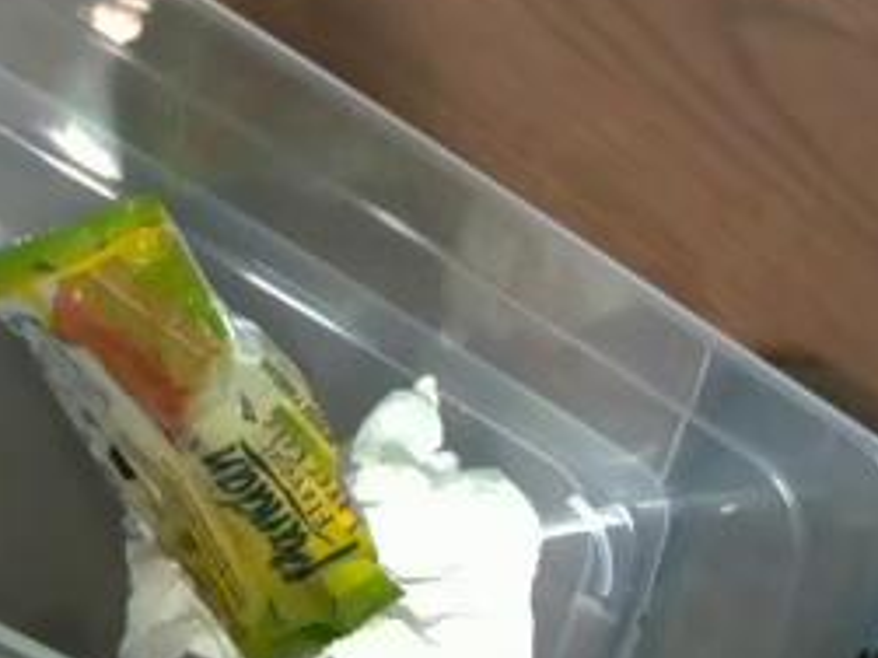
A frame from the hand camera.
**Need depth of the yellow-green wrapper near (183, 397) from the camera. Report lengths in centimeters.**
29.3

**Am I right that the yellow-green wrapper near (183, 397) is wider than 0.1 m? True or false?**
false

